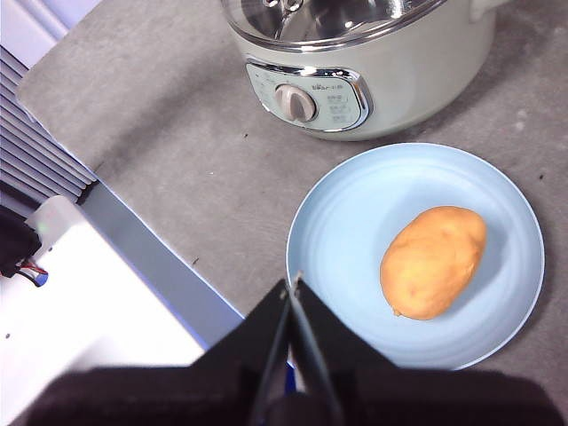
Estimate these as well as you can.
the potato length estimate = 9 cm.
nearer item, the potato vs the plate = The potato.
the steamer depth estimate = 31 cm.
